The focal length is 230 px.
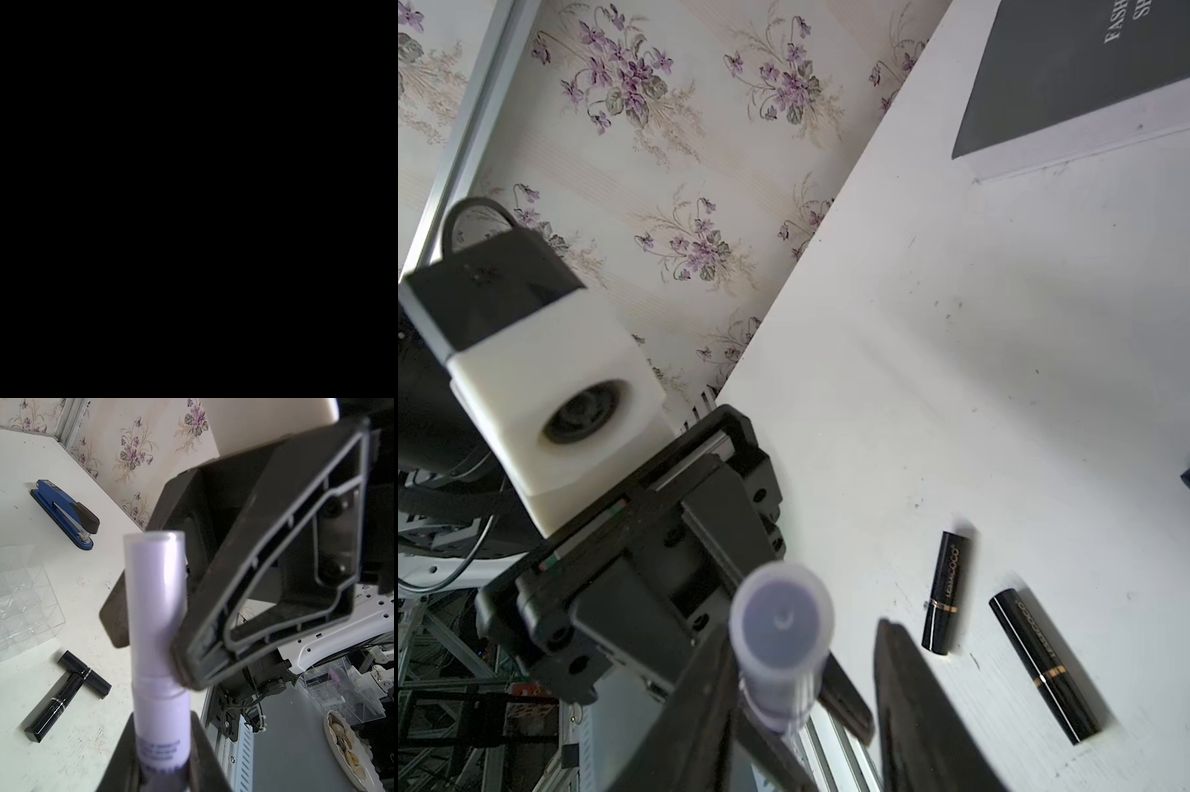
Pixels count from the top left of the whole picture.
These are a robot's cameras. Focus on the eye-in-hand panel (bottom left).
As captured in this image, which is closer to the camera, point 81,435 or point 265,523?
point 265,523

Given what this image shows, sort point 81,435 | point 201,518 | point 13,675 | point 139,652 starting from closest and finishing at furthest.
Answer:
point 139,652 < point 201,518 < point 13,675 < point 81,435

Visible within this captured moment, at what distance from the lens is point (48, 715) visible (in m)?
0.23

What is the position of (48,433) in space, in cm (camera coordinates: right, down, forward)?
(-45.1, -46.1, 63.1)

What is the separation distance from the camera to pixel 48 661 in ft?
0.92

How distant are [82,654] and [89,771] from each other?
13.7 centimetres

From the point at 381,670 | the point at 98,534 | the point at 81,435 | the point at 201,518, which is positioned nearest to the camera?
the point at 201,518

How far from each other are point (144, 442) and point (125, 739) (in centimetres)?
75.7

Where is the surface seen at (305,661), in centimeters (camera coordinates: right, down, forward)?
(17.9, 10.4, 41.7)

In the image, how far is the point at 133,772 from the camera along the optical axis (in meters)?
0.06

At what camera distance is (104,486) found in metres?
0.73

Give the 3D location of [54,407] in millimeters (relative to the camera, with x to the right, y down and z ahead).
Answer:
(-410, -506, 599)

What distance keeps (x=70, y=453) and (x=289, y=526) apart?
0.86 m

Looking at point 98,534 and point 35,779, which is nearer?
point 35,779

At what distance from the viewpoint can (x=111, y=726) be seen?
29.4 centimetres

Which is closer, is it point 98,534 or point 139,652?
point 139,652

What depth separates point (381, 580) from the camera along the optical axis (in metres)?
0.11

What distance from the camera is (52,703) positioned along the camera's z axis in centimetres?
24.1

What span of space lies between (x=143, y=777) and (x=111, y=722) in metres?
0.28

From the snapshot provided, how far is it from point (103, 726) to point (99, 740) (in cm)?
1.6

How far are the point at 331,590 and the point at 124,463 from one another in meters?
0.76

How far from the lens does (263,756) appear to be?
490 mm

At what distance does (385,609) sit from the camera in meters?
0.37
